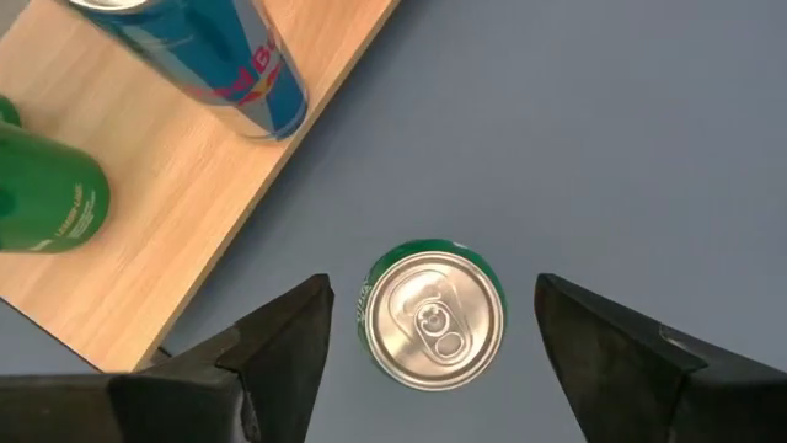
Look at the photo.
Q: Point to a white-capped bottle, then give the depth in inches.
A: I don't see a white-capped bottle.
